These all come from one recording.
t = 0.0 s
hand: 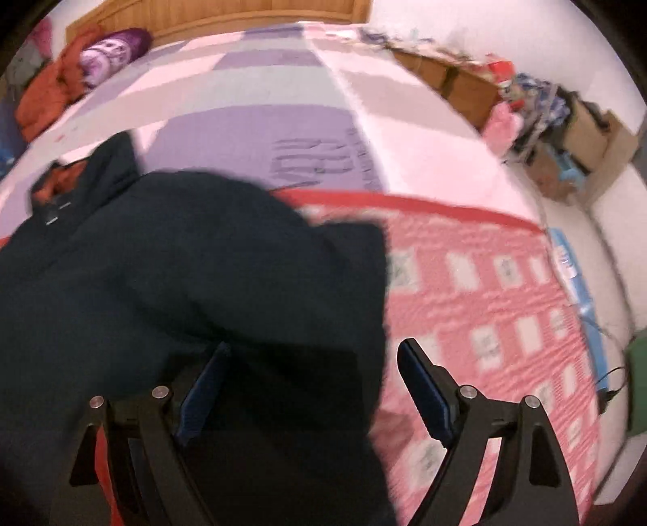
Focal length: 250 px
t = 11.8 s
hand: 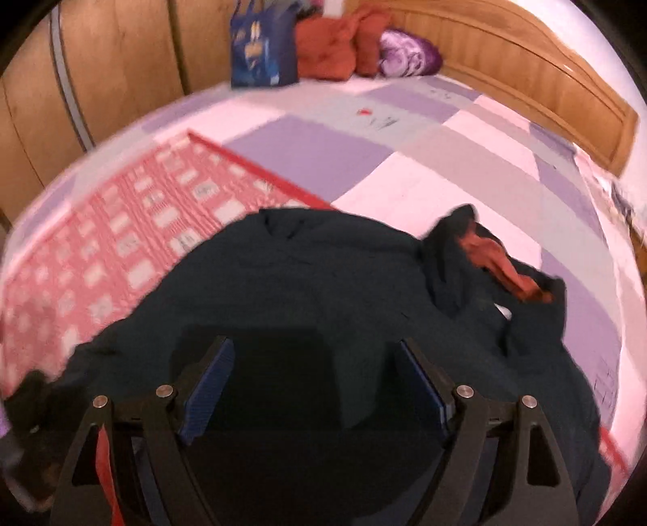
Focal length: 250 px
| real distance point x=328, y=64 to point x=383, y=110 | 0.411 m |
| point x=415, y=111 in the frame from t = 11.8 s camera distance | 0.638 m |
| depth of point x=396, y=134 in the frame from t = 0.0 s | 0.334 m |
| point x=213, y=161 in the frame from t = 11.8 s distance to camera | 0.426 m |
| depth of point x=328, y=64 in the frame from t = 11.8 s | 0.743 m |
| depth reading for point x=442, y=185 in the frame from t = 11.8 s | 0.396 m |
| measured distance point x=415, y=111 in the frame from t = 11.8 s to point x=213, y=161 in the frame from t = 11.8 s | 0.641 m |
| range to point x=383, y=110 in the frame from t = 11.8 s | 0.617 m |
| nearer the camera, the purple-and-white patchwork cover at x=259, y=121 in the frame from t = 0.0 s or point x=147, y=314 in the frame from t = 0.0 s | Point x=147, y=314 in the frame from t = 0.0 s |
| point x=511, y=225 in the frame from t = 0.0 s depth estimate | 0.274 m |
